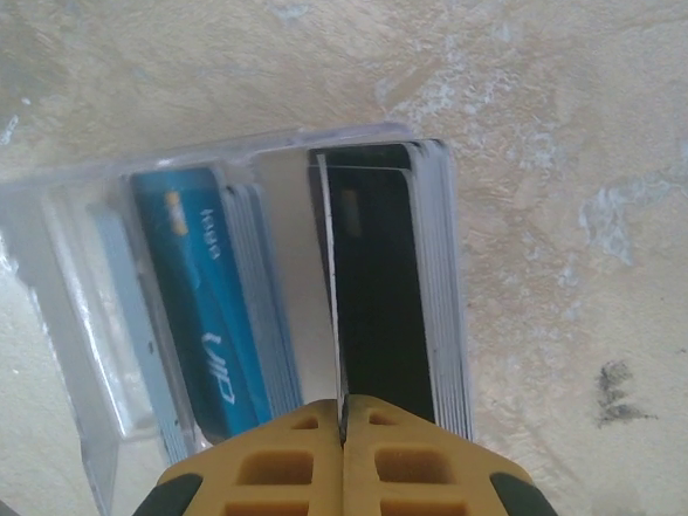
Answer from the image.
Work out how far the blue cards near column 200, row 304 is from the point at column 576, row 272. Around 13.6 centimetres, point to point.
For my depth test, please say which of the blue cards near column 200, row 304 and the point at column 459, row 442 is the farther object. I'd go with the blue cards near column 200, row 304.
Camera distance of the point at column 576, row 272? The camera is 17.3 centimetres from the point at column 576, row 272.
